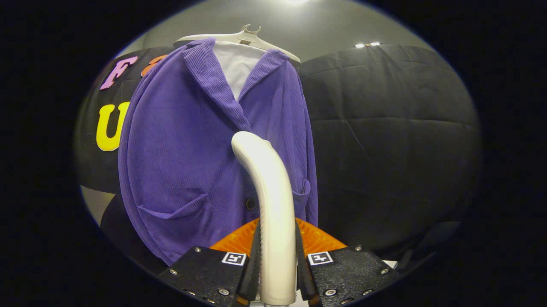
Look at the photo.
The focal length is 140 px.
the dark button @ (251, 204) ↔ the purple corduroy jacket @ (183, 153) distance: 13.1 cm
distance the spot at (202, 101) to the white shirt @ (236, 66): 12.2 cm
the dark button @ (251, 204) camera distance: 20.3 cm
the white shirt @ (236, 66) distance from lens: 20.6 cm
